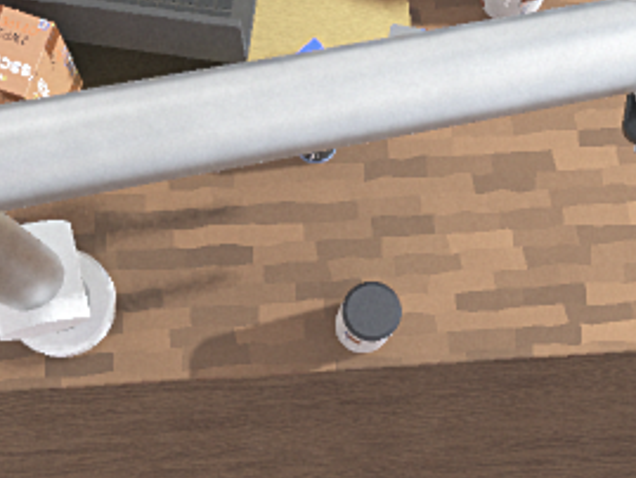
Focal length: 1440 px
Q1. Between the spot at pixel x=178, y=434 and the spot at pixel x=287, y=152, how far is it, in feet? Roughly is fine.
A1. 4

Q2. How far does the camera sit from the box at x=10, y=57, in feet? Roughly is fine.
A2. 4

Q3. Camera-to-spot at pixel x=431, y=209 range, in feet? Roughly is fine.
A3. 5

